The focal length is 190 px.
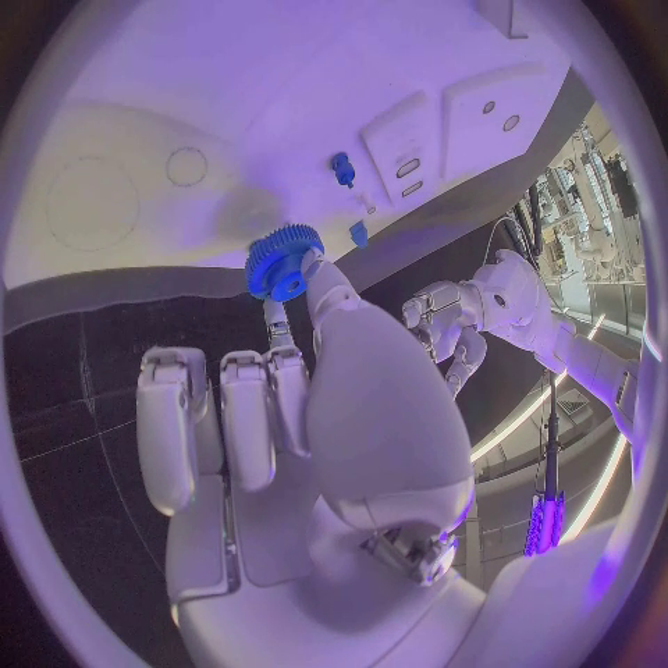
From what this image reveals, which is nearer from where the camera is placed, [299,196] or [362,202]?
[299,196]

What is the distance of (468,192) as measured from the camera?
219mm

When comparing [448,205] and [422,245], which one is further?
[422,245]

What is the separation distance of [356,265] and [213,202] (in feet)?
1.041

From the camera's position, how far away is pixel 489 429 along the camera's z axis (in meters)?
0.942

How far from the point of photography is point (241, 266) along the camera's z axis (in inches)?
7.67

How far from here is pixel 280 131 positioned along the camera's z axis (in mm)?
79

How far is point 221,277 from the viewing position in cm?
19.5

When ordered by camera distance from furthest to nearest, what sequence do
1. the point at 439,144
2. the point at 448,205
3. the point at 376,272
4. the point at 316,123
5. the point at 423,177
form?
the point at 376,272
the point at 448,205
the point at 423,177
the point at 439,144
the point at 316,123

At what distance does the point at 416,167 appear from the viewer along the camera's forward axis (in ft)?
0.445

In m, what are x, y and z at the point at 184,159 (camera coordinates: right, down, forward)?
(-0.075, -0.073, 0.064)

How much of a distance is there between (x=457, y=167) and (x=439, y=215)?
0.146m

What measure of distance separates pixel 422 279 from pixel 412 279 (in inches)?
1.45

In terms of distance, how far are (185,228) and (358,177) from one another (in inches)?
5.63

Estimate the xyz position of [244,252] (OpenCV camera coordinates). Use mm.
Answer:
(-85, -66, 173)

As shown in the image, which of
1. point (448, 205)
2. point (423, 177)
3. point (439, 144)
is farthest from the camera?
point (448, 205)

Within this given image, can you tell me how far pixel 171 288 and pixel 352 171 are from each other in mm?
199

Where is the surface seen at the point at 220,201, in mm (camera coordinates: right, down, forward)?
(-73, -73, 103)

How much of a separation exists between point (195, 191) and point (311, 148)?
0.076 m

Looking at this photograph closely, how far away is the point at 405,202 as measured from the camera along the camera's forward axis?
0.196 m

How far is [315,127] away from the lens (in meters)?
0.085

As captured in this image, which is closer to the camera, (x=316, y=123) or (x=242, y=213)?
(x=316, y=123)

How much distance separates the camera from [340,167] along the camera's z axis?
0.371 feet
